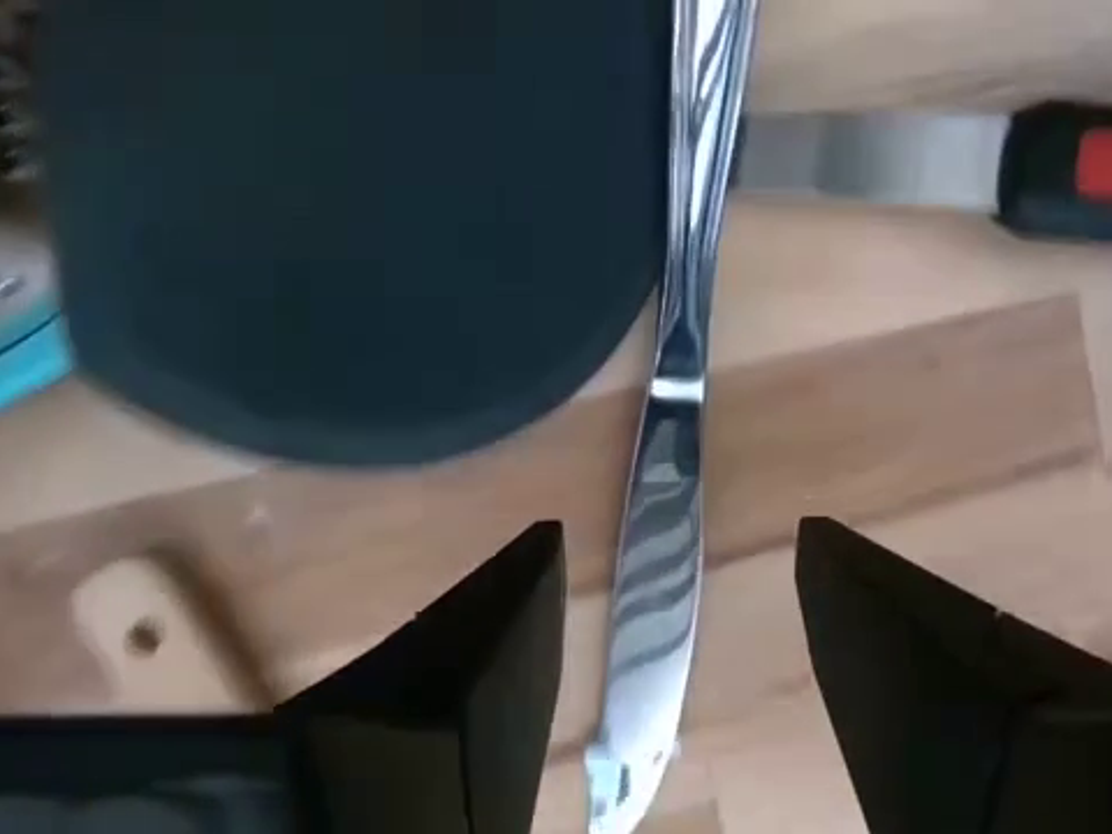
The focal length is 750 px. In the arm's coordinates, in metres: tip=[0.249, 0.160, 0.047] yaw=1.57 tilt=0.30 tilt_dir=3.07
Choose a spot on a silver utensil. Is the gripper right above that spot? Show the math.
Silver utensil: at (666, 441)
Where the gripper would land: (664, 483)
Error right in the image ≈ 0.000 m
Error up in the image ≈ 0.010 m
Image right, in the arm's axes = (cos(yaw), sin(yaw)) = (cos(1.57), sin(1.57)) = (0.001, 1.000)
Image up, in the arm's axes = (-sin(yaw), cos(yaw)) = (-1.000, 0.001)
Move = error right * image right + error up * image up = 0.000 * (0.001, 1.000) + 0.010 * (-1.000, 0.001) = (-0.010, 0.000) m
Goal = tip + move = (0.249, 0.160) + (-0.010, 0.000) = (0.239, 0.160) m
Distance to move = sqrt((-0.010)^2 + 0.000^2) = 0.010 m
Lined up (within 0.02 m)? 0.010 < 0.02, so yes
